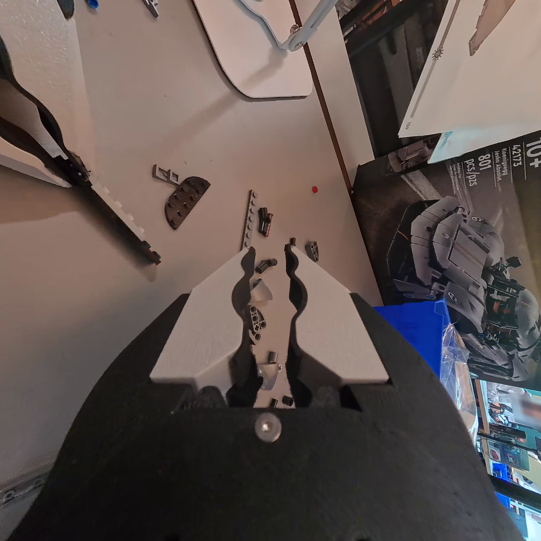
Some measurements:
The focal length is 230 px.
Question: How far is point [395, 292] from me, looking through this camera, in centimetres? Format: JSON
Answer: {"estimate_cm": 41.1}

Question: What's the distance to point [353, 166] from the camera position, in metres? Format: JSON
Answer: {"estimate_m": 0.387}

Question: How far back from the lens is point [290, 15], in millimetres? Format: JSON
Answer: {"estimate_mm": 274}

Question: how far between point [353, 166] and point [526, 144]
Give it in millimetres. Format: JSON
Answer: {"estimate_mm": 201}

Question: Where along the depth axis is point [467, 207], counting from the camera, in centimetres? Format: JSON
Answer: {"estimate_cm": 29.4}

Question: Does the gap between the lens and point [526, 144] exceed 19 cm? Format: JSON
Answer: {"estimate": true}

